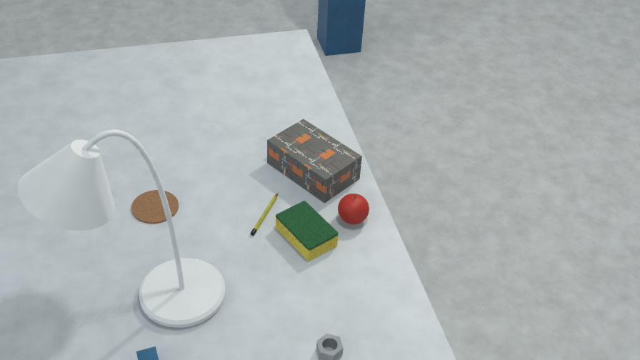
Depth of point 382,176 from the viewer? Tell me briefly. Maybe 2.69 m.
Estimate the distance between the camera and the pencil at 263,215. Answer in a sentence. It's about 1.44 m away.
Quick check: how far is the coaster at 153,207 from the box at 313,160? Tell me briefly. approx 0.32 m
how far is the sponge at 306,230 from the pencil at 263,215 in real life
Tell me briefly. ~0.11 m
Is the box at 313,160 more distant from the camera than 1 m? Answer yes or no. Yes
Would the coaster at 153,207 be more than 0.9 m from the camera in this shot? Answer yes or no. Yes
